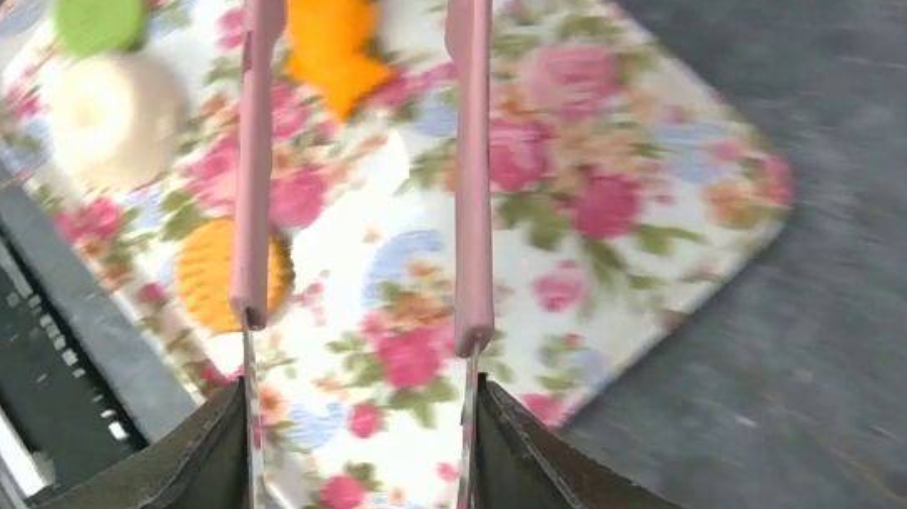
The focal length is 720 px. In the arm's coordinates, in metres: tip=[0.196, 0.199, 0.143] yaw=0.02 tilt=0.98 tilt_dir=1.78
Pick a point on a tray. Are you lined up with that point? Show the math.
Tray: pixel (642, 199)
Where the gripper would land if lowered vertically: (459, 380)
Gap right in the picture ≈ 0.067 m
Gap up in the picture ≈ 0.065 m
Picture right, in the arm's axes = (cos(yaw), sin(yaw)) = (cos(0.02), sin(0.02)) = (1.000, 0.020)
Picture up, in the arm's axes = (-sin(yaw), cos(yaw)) = (-0.020, 1.000)
Move = gap right × picture right + gap up × picture up = 0.067 × (1.000, 0.020) + 0.065 × (-0.020, 1.000) = (0.066, 0.066) m
Target = tip + move = (0.196, 0.199) + (0.066, 0.066) = (0.262, 0.265) m
Distance to move = √(0.066² + 0.066²) = 0.093 m
Lined up (within 0.02 m)? 0.093 ≥ 0.02, so no
